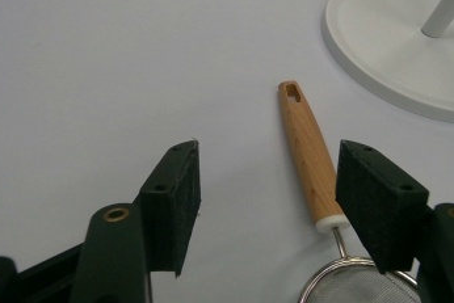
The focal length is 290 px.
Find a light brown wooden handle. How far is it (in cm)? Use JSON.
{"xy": [307, 143], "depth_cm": 18.1}
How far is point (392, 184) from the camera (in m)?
0.073
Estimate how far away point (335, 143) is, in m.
0.208
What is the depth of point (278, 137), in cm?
20.8
